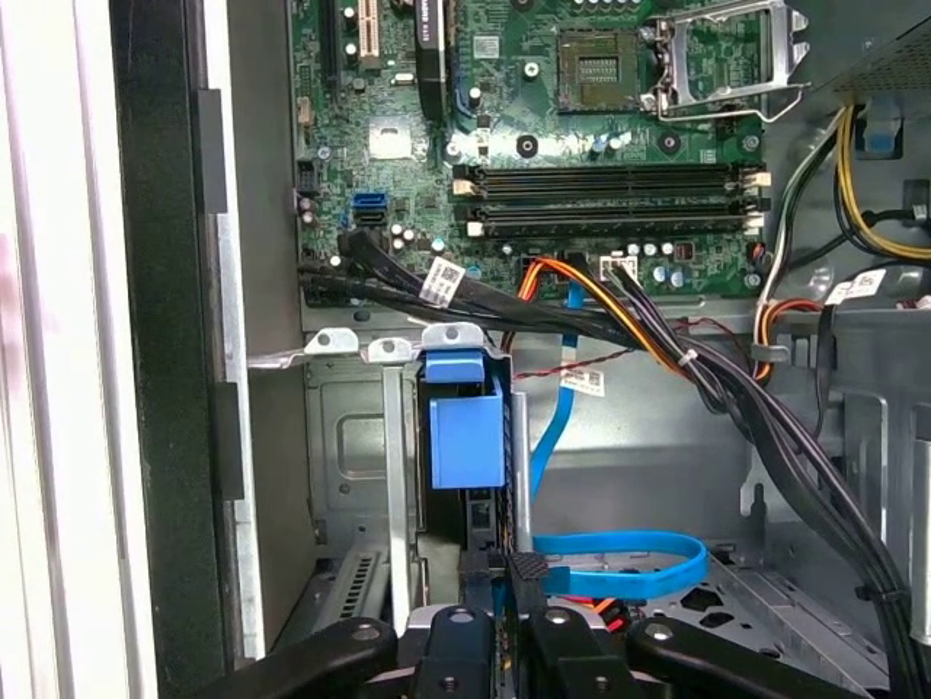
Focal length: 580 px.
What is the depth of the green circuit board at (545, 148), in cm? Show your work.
Real size ≈ 24.6 cm
Edge pixels: (296, 148), (762, 148)
Apparent size = 762 − 296 = 466 px
Distance from the camera = focal length × real size ÷ apparent size = 580 × 24.6 ÷ 466 = 30.6 cm
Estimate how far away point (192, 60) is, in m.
0.147
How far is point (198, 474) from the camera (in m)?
0.149
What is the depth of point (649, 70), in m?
0.300
